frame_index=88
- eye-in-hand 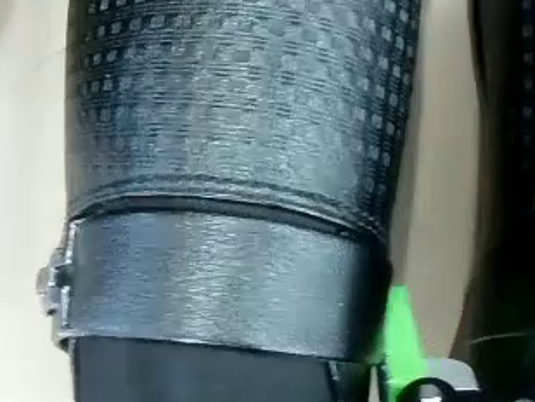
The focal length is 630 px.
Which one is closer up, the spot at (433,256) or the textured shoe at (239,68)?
That would be the textured shoe at (239,68).
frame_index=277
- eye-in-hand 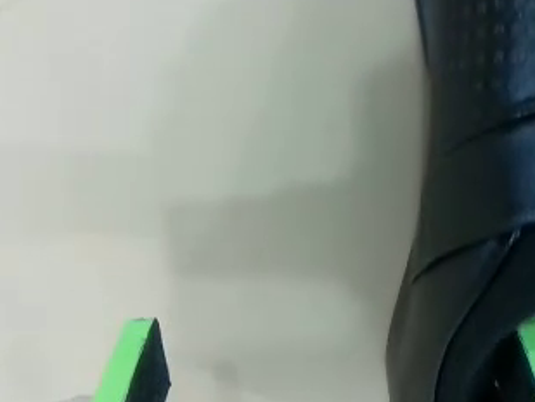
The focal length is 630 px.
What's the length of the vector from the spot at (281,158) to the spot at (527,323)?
Somewhere around 0.10m.
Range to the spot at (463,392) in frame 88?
0.10m.
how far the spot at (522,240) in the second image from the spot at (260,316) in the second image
I'd say 0.12m.
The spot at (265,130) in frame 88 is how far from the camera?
It's roughly 0.11m from the lens.
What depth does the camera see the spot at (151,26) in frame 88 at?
Depth: 0.11m.
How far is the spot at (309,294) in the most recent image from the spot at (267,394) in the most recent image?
The distance is about 0.05m.
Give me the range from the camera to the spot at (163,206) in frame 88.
Close to 0.10m.
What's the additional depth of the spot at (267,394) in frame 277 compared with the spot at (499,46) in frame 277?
Looks like 0.11m.
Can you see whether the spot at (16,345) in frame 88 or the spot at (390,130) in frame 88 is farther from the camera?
The spot at (16,345) in frame 88 is more distant.
